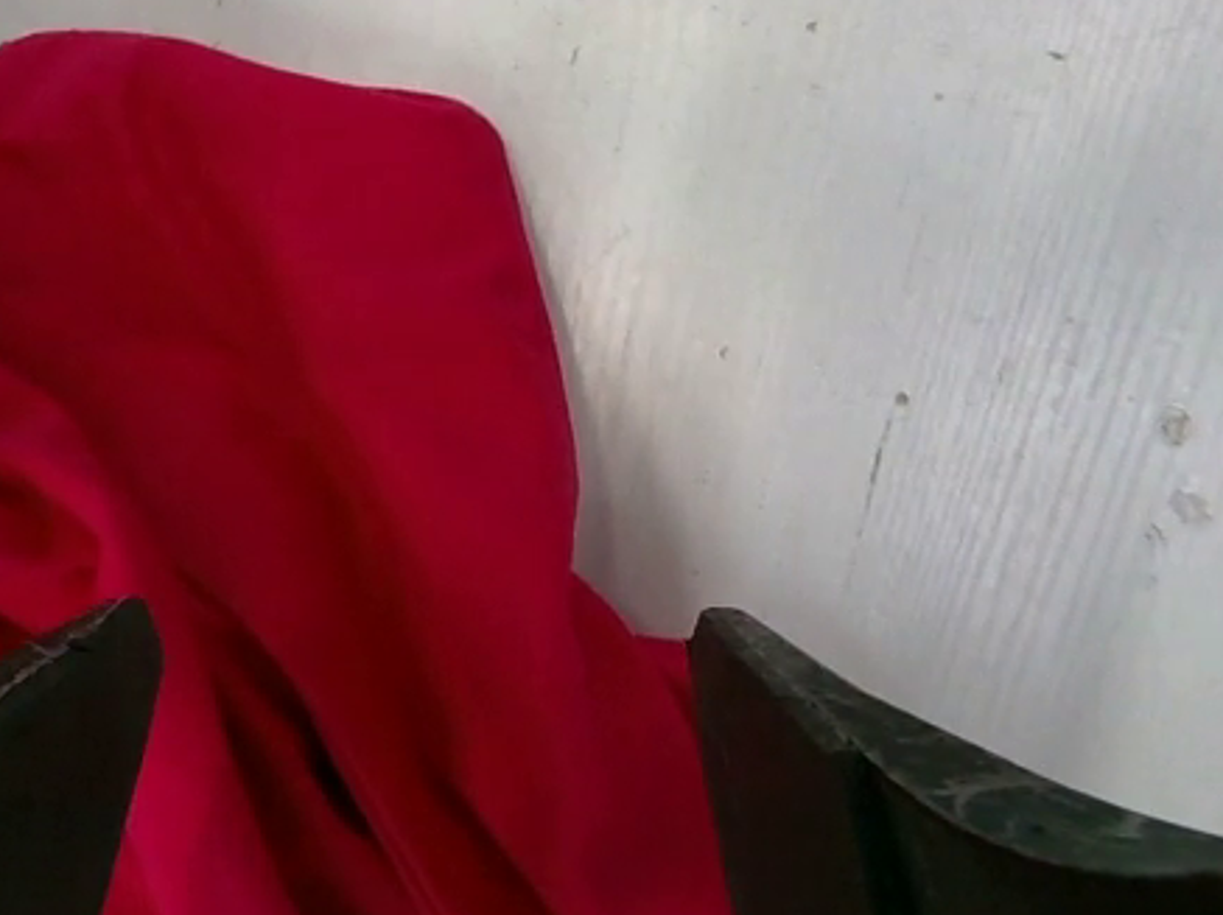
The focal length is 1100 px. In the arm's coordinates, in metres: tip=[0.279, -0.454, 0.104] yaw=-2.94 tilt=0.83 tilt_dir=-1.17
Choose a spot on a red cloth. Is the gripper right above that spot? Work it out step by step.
Red cloth: pixel (177, 323)
Going straight down, the gripper lands at: (503, 574)
Offset right in the picture ≈ -0.068 m
Offset up in the picture ≈ 0.049 m
Picture right, in the arm's axes = (cos(yaw), sin(yaw)) = (cos(-2.94), sin(-2.94)) = (-0.980, -0.200)
Picture up, in the arm's axes = (-sin(yaw), cos(yaw)) = (0.200, -0.980)
Move = offset right * picture right + offset up * picture up = -0.068 * (-0.980, -0.200) + 0.049 * (0.200, -0.980) = (0.076, -0.034) m
New position = tip + move = (0.279, -0.454) + (0.076, -0.034) = (0.355, -0.488) m
Length of the move = sqrt(0.076^2 + (-0.034)^2) = 0.083 m
Lined up (within 0.02 m)? 0.083 >= 0.02, so no
